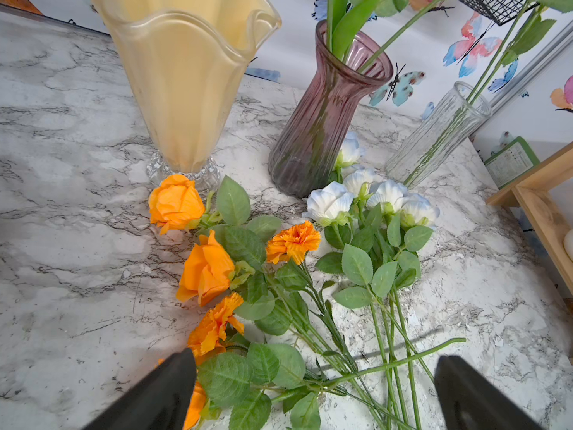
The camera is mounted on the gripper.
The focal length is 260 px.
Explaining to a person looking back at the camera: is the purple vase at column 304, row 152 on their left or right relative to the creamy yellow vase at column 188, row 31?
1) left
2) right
1)
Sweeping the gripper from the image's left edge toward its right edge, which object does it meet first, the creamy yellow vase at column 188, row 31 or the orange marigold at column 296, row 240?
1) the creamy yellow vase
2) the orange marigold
1)
